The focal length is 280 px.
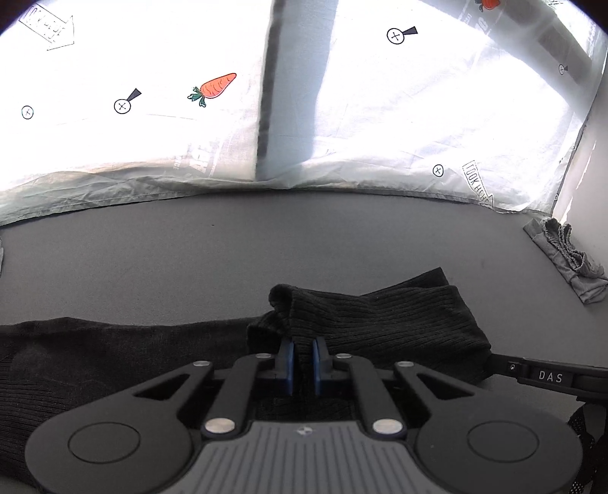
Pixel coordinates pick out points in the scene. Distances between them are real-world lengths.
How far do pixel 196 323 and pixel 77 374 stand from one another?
4.73 inches

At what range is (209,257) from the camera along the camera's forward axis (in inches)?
12.52

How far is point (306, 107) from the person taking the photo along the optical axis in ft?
1.172

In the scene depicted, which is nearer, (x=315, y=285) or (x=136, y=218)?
(x=315, y=285)

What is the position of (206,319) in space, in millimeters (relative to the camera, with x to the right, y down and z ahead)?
(-93, 41, 259)

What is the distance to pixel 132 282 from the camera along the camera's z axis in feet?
0.897

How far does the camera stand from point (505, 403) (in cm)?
5.9

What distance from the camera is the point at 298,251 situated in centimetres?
34.6

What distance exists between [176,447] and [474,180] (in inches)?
27.09

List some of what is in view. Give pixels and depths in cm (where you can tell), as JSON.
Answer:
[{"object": "grey counter", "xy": [228, 258], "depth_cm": 32.0}, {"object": "black ribbed knit garment", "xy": [380, 323]}]

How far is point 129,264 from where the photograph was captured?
0.292 metres

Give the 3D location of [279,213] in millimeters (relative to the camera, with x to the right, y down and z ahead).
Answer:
(-34, -90, 397)

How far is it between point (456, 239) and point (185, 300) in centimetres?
41.7

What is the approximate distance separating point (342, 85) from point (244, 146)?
0.562 feet

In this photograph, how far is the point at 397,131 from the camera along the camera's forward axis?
41.5 cm

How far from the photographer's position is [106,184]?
1.206ft

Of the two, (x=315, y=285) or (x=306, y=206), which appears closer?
(x=315, y=285)

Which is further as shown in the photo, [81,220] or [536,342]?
[81,220]
